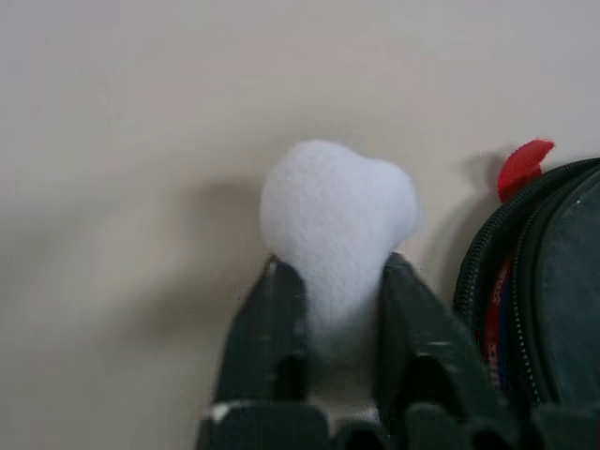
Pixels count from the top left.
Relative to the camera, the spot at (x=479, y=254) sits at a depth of 127 millimeters.
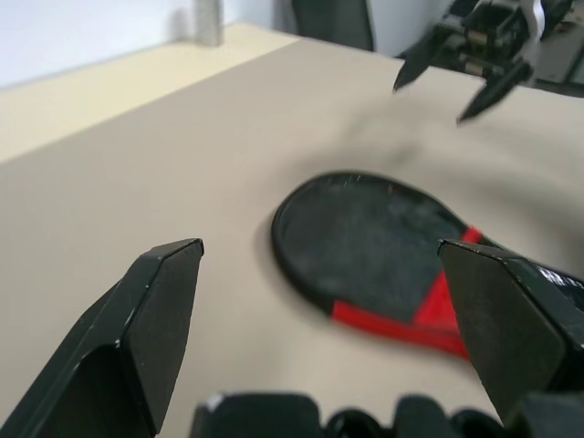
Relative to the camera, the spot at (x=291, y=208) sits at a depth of 340 millimeters.
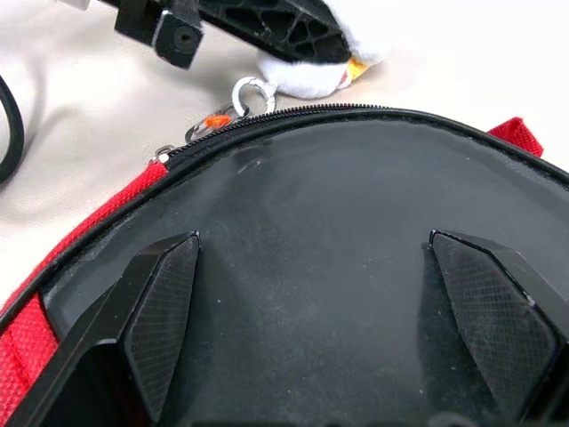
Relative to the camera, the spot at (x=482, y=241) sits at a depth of 83 millimeters.
